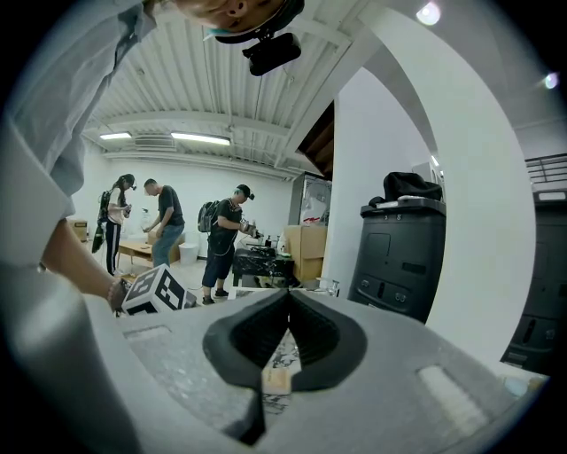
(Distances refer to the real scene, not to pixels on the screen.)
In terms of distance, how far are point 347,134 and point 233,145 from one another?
280.1 cm

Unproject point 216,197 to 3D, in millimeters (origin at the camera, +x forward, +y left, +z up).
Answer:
(3351, 1891, 714)

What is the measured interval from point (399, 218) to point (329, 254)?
0.568 m

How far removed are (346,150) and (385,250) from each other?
91.8cm

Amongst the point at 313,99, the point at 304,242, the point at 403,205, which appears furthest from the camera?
the point at 313,99

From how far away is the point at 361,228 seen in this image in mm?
1074

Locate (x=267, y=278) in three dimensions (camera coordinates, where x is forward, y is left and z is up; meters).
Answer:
(1.619, 0.247, -0.700)

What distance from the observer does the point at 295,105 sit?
1636 mm

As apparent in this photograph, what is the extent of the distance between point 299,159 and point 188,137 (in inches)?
91.19

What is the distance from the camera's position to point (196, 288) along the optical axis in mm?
1789

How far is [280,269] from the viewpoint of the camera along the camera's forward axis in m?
1.103

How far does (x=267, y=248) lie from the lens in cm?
127.1

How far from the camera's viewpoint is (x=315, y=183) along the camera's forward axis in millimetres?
1978

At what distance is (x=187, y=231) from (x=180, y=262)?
2.657 ft

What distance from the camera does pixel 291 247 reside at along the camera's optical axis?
1284 millimetres

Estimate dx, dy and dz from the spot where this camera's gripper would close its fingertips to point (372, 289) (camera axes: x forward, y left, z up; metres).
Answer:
(0.561, -0.515, -0.336)

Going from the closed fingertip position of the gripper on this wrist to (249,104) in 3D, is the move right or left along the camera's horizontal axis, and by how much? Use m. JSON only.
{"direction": "left", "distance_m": 0.580}

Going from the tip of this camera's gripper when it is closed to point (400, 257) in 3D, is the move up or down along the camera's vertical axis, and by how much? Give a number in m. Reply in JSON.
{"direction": "down", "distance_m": 0.121}

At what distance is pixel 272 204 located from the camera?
375.8 centimetres

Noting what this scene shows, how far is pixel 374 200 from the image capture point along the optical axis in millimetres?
667

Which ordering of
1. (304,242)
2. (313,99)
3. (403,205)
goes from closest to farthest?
(403,205) → (304,242) → (313,99)

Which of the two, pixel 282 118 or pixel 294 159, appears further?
pixel 294 159

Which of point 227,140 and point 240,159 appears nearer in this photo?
point 227,140

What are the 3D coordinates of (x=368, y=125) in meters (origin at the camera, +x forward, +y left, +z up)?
(1.189, -0.930, 1.122)

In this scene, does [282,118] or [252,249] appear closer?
[252,249]

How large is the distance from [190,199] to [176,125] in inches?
73.80

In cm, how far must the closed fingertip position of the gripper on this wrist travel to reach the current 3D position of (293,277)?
113.2
